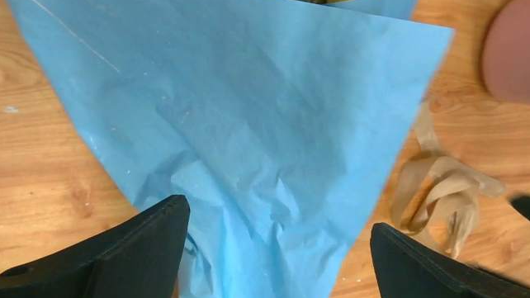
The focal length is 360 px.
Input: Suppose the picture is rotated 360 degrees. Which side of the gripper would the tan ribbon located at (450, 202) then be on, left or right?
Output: Right.
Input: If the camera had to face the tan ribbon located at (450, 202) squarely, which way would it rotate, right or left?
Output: Right.
